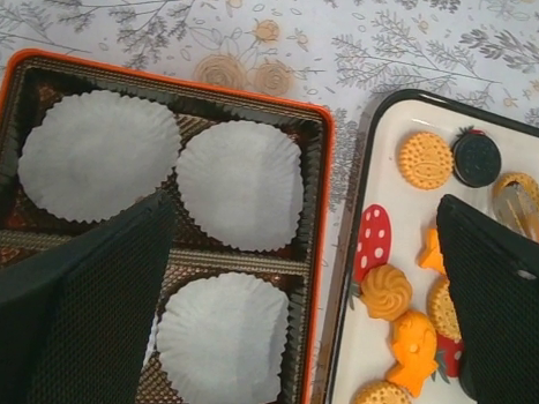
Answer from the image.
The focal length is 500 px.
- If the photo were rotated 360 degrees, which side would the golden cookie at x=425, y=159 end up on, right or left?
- right
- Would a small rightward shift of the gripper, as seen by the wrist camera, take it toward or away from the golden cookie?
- toward
